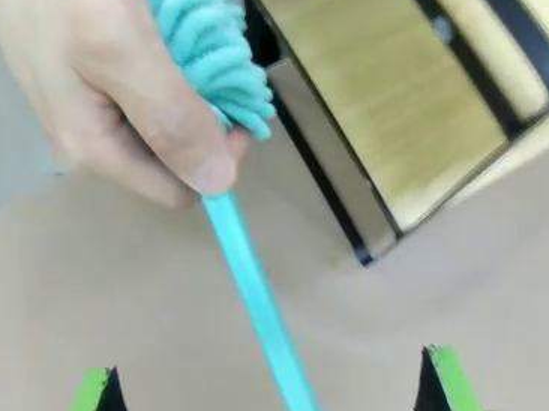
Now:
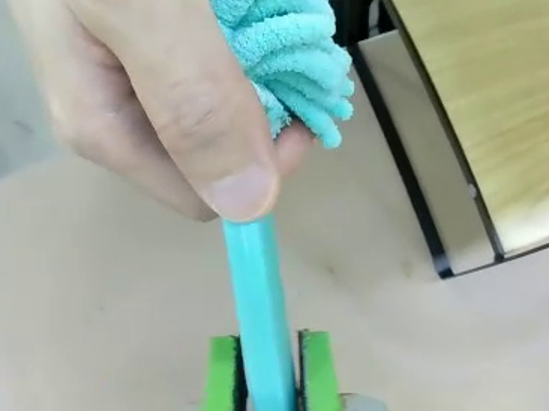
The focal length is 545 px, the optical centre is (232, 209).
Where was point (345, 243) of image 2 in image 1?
[275, 247]
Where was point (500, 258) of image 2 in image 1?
[399, 238]
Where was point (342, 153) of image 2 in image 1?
[262, 169]
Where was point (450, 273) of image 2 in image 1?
[370, 260]
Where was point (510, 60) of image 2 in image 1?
[387, 71]
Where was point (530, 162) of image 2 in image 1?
[412, 154]
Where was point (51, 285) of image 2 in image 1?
[20, 322]
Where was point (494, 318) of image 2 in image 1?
[417, 294]
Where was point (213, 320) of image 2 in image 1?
[169, 331]
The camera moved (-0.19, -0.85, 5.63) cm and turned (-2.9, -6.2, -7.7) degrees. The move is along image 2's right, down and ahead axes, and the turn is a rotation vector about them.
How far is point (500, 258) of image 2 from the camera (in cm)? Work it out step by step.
Match in image 1: (399, 238)
Lens distortion: too large to triangulate
Estimated depth ≈ 24.6 cm
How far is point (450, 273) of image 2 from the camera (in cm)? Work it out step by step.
Match in image 1: (370, 260)
Lens distortion: too large to triangulate
Estimated depth ≈ 39.1 cm
